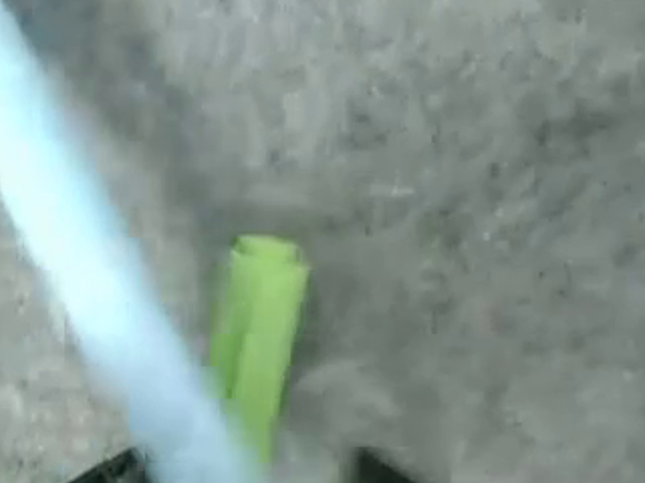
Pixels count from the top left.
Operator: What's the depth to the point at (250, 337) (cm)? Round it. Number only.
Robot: 12
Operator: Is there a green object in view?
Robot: Yes, there is
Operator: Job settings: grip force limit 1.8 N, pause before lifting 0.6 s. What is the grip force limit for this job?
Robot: 1.8 N
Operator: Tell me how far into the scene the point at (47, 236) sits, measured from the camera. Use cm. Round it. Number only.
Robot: 12
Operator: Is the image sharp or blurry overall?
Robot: Blurry
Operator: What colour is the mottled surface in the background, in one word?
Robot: Grey
